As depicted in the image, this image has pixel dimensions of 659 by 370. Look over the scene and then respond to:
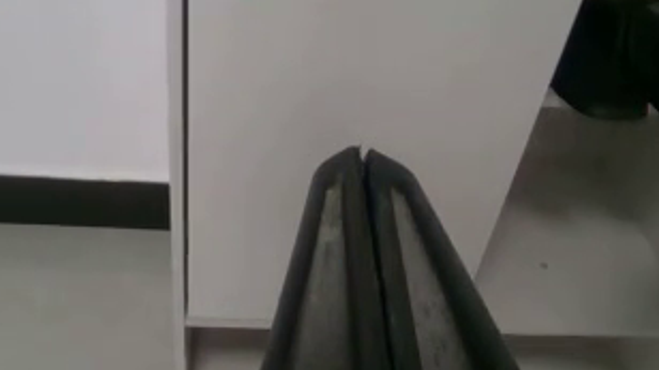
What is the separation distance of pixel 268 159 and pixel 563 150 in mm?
392

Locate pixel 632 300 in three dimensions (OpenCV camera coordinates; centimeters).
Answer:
(24.9, 9.6, 58.1)

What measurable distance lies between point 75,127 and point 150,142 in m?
0.068

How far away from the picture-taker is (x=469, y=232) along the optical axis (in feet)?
1.500

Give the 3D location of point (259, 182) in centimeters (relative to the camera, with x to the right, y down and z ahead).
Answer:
(-4.1, -0.1, 40.4)

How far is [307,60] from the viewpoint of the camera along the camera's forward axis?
357 millimetres

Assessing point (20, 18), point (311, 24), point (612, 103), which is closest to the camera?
point (311, 24)

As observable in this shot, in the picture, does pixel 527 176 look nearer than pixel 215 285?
No

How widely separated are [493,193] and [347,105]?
0.119 m

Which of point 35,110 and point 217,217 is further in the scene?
point 35,110

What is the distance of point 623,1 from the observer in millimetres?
547

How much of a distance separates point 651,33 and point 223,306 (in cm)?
36.4

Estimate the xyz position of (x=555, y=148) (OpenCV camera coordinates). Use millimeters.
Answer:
(217, -35, 685)

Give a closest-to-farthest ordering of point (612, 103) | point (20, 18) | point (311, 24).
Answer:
point (311, 24) < point (612, 103) < point (20, 18)

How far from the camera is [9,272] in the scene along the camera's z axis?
25.02 inches

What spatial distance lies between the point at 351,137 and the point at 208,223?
102mm

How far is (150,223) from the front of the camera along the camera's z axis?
0.693 meters

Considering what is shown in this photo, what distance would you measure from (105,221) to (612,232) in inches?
18.93

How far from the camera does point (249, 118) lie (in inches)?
14.70

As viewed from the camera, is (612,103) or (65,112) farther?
(65,112)

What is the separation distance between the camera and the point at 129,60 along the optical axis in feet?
1.949

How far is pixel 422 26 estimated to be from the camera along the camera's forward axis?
354 mm

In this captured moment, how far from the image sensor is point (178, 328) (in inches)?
18.84
